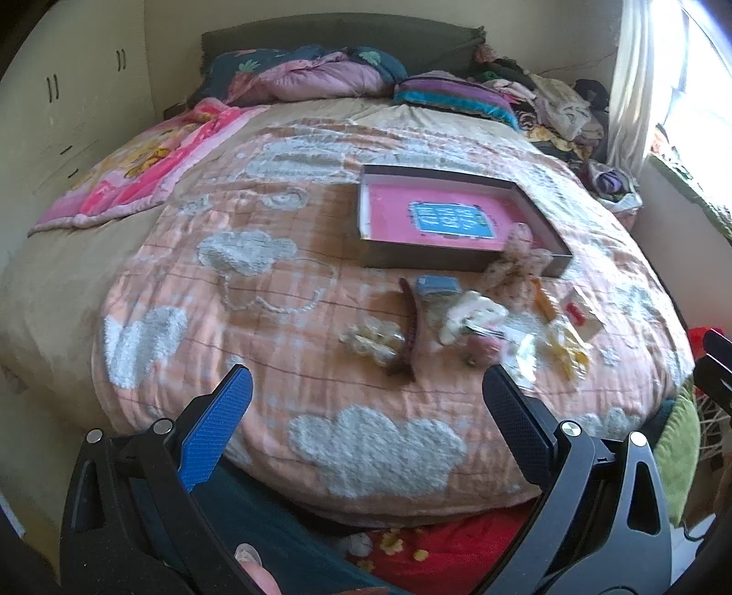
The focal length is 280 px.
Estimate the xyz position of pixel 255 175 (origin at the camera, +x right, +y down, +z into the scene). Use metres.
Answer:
(-0.220, -0.233, 0.501)

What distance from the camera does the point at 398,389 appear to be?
239 millimetres

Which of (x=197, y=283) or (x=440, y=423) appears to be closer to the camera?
(x=440, y=423)

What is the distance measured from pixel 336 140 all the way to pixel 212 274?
0.493 m

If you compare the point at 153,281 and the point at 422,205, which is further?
the point at 422,205

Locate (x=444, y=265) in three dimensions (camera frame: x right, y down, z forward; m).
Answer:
(0.095, -0.031, 0.328)

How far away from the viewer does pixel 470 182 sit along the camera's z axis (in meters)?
0.473

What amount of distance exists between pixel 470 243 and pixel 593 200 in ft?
1.913

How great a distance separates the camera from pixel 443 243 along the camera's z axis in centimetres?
36.9

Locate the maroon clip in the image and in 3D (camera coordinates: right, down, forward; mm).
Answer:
(408, 333), at (40, 39, 257)

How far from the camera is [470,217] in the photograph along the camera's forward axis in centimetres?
41.4

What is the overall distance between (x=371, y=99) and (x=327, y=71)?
0.864ft

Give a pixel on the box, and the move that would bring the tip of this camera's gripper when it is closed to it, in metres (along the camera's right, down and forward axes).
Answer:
(425, 260), offset (0.071, -0.071, 0.192)

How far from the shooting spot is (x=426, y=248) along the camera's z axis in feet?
1.011

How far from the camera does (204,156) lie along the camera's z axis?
608mm

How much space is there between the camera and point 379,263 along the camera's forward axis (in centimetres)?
32.7

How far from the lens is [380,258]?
0.322 meters

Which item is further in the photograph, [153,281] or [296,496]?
[153,281]

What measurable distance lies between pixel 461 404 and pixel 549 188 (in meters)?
0.634
